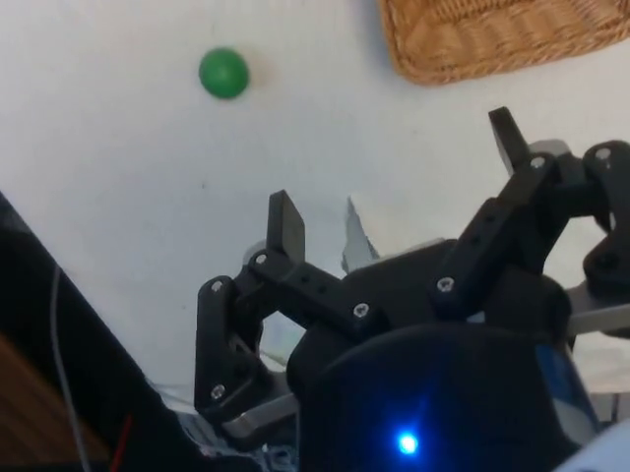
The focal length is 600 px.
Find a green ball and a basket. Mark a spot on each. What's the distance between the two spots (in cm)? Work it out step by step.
Green ball: pixel (223, 73), depth ≈ 51.1 cm
Basket: pixel (443, 41), depth ≈ 48.8 cm
Offset in the image plane ≈ 18.2 cm
Depth offset = 51.1 - 48.8 = 2.3 cm
Total distance = √(offset in the image plane² + depth offset²) = √(18.2² + 2.3²) = 18.3 cm
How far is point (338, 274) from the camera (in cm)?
72.3
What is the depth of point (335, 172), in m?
0.620
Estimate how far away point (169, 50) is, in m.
0.539
